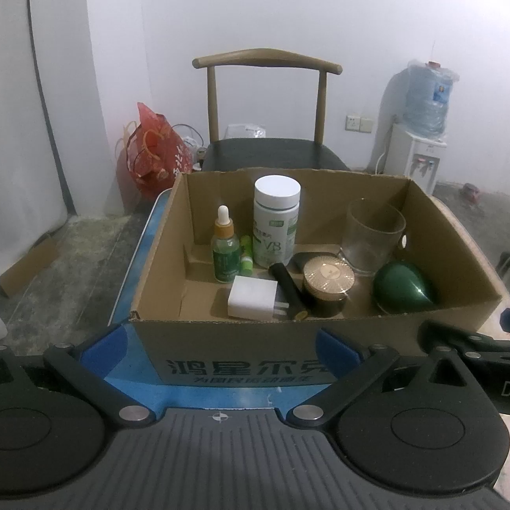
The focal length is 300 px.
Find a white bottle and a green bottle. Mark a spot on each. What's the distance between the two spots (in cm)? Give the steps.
White bottle: at (278, 193), depth ≈ 31.0 cm
Green bottle: at (225, 245), depth ≈ 32.1 cm
Gap in the image plane ≈ 7.9 cm
Depth gap = 32.1 - 31.0 = 1.1 cm
Total distance = √(gap in the image plane² + depth gap²) = √(7.9² + 1.1²) = 8.0 cm
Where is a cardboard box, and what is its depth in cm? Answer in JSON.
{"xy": [188, 335], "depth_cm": 19.8}
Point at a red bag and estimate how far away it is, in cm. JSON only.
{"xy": [158, 153], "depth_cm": 107.5}
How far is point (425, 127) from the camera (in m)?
1.151
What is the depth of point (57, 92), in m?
0.888
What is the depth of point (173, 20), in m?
1.101
